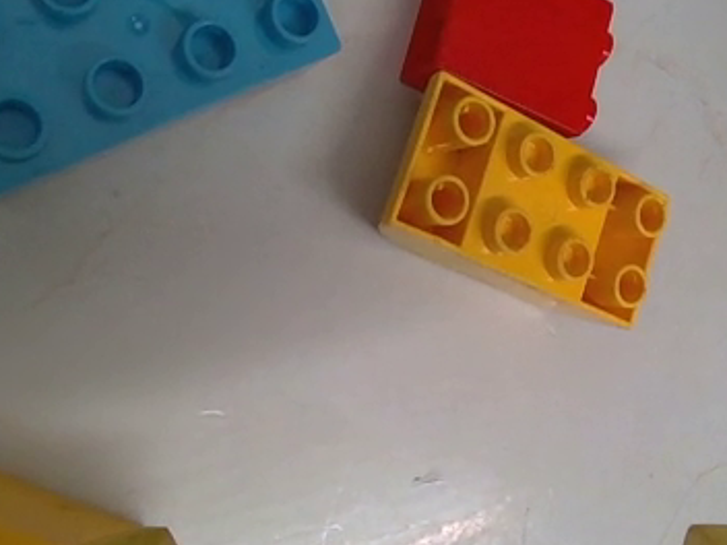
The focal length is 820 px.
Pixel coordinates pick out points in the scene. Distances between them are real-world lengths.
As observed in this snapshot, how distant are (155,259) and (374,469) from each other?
63 mm

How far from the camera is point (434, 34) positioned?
0.161m

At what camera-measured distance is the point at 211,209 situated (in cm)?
15.5

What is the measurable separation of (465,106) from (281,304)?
0.052 meters

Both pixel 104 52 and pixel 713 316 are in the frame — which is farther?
pixel 713 316

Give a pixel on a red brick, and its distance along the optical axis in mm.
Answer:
(509,31), 163 mm

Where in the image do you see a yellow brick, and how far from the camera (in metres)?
(529, 197), 0.162 metres

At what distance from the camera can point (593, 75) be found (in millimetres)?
173

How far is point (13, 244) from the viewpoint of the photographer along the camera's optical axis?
0.141 m

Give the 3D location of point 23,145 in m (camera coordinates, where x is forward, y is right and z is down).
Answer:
(0.124, -0.050, -0.019)

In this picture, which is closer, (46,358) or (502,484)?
(46,358)

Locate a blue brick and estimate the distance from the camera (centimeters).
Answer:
(106,31), 12.8 centimeters

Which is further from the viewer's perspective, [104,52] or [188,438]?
[188,438]

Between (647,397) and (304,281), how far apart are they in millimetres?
96

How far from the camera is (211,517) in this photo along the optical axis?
157 mm

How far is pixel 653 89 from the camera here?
0.199 metres

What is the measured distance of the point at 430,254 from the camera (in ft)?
0.543

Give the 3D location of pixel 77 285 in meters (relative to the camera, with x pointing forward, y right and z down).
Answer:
(0.146, -0.050, 0.002)

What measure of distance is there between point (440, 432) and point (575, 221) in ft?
0.177

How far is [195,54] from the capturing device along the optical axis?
0.133 m
